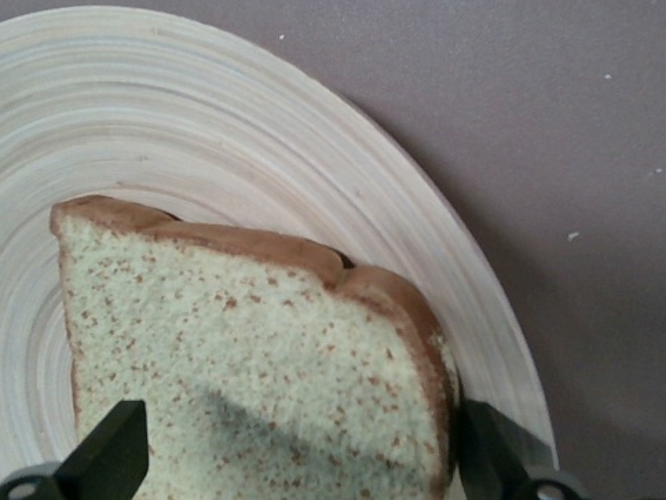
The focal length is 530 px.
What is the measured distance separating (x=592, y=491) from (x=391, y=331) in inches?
3.68

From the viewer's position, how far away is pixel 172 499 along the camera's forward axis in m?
0.190

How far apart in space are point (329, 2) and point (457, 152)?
6.4 cm

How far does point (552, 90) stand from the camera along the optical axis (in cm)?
15.2

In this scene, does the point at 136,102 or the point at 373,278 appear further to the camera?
the point at 136,102

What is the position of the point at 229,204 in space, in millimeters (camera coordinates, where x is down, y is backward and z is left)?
(-15, -171, 33)

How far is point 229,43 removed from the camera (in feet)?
0.463

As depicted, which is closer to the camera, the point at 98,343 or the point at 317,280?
the point at 317,280

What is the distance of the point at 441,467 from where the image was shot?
0.143 m

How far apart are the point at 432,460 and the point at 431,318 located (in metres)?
0.038

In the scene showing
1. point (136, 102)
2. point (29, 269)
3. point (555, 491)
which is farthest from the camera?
point (29, 269)

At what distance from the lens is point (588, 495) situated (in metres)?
0.172

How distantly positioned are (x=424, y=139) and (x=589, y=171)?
50mm

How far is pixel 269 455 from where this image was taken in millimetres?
167

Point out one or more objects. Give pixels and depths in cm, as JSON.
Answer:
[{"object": "bread", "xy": [258, 356], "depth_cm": 15.9}, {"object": "plate", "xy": [175, 123], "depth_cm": 16.4}]

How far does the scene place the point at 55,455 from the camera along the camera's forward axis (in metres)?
0.231

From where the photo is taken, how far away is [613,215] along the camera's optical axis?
15.3cm

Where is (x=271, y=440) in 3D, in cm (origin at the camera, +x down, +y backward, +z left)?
(5.7, -16.5, 1.9)
